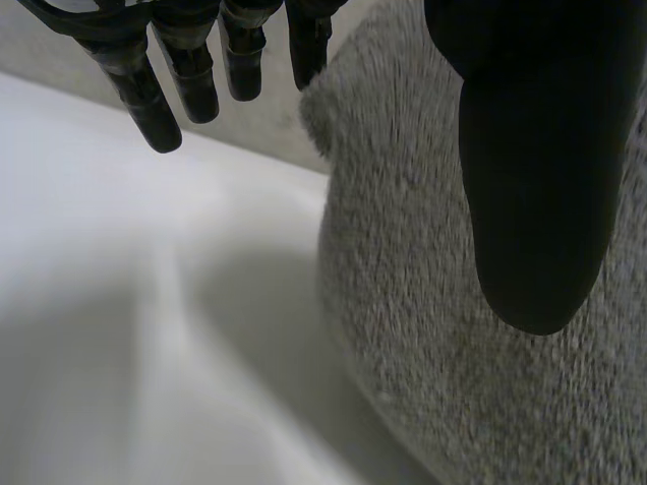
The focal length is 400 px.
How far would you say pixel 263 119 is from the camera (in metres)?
0.71

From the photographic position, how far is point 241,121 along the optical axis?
0.69 meters

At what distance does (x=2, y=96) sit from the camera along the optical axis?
48.0cm

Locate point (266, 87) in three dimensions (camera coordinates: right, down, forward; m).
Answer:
(-0.098, -0.263, 0.680)

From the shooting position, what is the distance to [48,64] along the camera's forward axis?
554 mm

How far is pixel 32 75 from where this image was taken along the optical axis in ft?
1.81

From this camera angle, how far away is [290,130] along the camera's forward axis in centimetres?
73.4

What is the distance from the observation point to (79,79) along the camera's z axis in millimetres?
575

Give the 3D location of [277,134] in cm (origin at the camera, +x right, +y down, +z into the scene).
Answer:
(-8.4, -19.6, 72.8)

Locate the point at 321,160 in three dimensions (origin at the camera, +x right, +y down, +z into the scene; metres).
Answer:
(-0.003, -0.162, 0.790)

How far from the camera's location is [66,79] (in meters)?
0.57

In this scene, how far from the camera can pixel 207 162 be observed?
1.920ft
